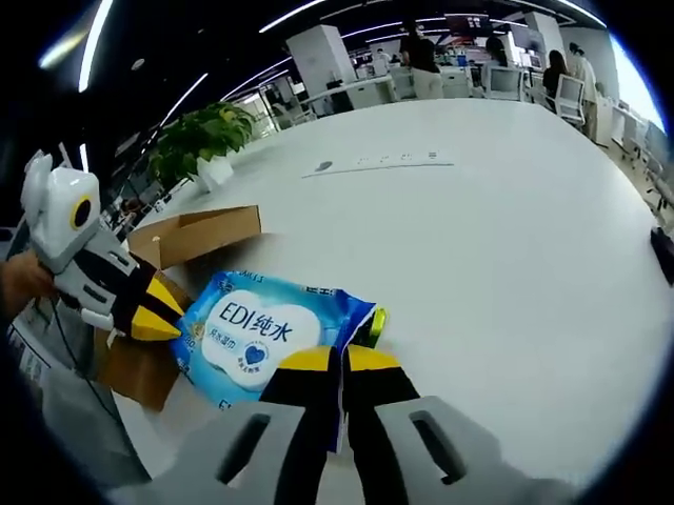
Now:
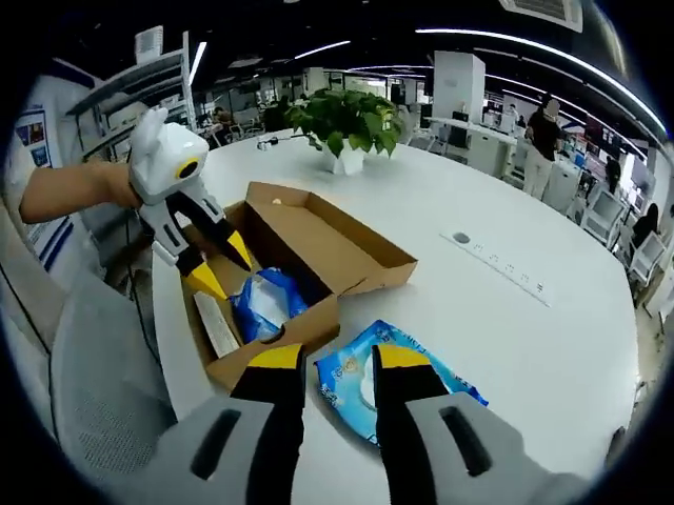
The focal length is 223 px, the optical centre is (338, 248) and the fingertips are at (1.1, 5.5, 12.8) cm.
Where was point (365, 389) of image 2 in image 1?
[206, 348]
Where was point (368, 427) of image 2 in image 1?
[218, 390]
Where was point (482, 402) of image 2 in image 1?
[358, 303]
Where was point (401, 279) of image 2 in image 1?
[253, 230]
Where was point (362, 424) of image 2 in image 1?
[213, 388]
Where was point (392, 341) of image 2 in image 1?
[234, 287]
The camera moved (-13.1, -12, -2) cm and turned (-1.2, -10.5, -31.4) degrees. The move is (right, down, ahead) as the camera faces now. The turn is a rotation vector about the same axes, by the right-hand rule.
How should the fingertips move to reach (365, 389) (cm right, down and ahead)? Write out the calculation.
Same point in image 1: (206, 348)
Lens distortion: too large to triangulate
Depth ≈ 18.4 cm
Right of the camera ≈ 2.7 cm
Down from the camera ≈ 13.8 cm
Offset = (right, down, depth) − fingertips = (2.7, 13.8, 18.4) − (1.1, 5.5, 12.8) = (1.6, 8.3, 5.6) cm
Would closing now pinch that exact spot? no
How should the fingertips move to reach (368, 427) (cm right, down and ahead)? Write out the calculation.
Same point in image 1: (218, 390)
Lens distortion: too large to triangulate
Depth ≈ 15.5 cm
Right of the camera ≈ 2.8 cm
Down from the camera ≈ 16.6 cm
Offset = (right, down, depth) − fingertips = (2.8, 16.6, 15.5) − (1.1, 5.5, 12.8) = (1.7, 11.1, 2.7) cm
Would closing now pinch that exact spot? no
